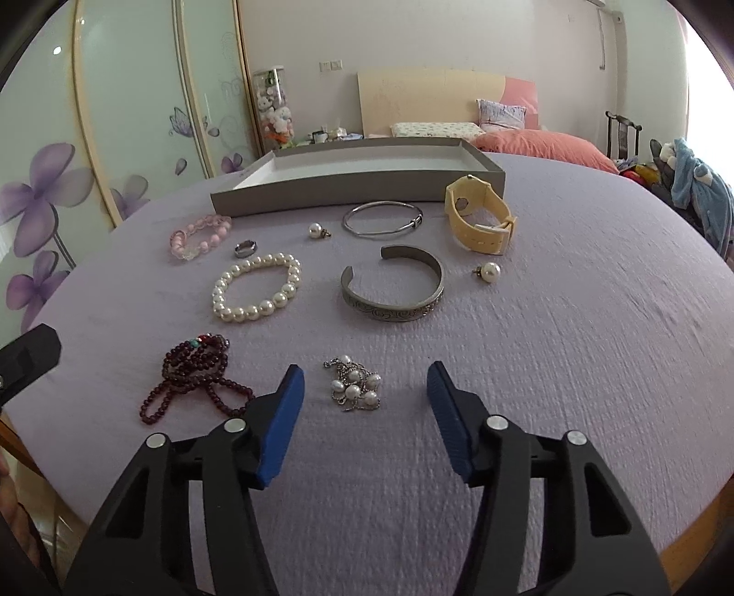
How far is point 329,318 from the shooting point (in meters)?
0.162

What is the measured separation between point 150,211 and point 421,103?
2.075 meters

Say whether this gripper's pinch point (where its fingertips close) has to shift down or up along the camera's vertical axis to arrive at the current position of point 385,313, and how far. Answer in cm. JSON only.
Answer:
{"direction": "up", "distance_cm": 2.8}

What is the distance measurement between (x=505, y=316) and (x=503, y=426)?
0.309 ft

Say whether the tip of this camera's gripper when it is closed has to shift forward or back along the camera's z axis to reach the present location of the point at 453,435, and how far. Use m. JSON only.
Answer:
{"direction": "back", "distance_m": 0.050}

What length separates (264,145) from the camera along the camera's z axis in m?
1.978

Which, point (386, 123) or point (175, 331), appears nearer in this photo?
point (175, 331)

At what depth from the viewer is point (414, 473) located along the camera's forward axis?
94mm

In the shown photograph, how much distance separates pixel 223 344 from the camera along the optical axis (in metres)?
0.147

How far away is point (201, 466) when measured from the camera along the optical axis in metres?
0.060

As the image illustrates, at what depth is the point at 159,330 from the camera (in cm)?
16.7

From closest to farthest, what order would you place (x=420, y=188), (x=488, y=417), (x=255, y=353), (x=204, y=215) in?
(x=488, y=417) → (x=255, y=353) → (x=420, y=188) → (x=204, y=215)

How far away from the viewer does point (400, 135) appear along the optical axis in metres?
1.635

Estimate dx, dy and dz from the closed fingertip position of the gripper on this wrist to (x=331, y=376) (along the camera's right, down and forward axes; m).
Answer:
(-0.018, 0.002, 0.004)

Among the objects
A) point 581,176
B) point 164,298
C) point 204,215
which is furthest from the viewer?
point 581,176

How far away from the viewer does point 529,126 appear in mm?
1757

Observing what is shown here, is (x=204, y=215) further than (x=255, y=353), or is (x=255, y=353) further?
(x=204, y=215)

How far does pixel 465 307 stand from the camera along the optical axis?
15.8cm

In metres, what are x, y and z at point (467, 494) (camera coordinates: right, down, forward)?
(0.039, 0.076, 0.084)

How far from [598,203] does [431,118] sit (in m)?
2.033

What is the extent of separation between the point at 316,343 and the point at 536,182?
0.366 meters

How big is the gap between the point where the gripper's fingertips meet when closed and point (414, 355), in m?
0.026

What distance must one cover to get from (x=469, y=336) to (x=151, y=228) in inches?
18.11

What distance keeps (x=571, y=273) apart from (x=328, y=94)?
2.313m

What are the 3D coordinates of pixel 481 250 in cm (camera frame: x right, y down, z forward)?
(8.5, -3.5, 19.4)

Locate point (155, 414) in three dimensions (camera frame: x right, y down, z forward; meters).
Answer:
(-0.116, 0.064, 0.114)

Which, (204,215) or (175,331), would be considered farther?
(204,215)
